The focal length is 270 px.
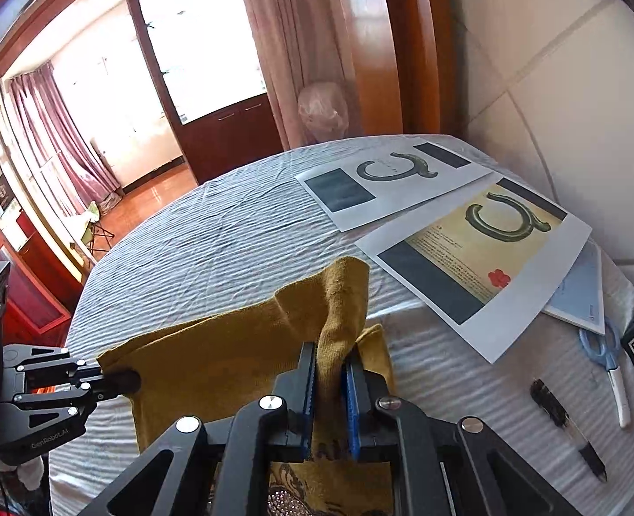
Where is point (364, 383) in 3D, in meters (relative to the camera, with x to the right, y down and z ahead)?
(0.015, 0.040, 0.080)

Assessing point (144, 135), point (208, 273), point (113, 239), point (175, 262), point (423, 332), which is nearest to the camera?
point (423, 332)

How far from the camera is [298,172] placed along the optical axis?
511 mm

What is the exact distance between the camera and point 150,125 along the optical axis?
284.8cm

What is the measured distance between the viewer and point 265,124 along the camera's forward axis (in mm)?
1429

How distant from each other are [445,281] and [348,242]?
0.128 meters

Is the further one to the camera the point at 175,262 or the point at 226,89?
the point at 226,89

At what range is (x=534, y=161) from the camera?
0.428m

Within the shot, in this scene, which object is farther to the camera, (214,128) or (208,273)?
(214,128)

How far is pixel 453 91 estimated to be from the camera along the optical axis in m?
0.572

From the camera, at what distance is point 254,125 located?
4.628ft

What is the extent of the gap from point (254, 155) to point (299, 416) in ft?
5.353

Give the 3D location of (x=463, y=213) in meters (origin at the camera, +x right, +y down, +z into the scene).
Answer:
(0.199, -0.065, 0.332)

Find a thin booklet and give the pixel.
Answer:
[581,298]

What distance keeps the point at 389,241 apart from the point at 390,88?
1.935 ft

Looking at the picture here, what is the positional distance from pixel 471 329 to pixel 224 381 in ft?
0.706

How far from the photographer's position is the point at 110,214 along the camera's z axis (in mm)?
2976

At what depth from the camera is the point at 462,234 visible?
305 millimetres
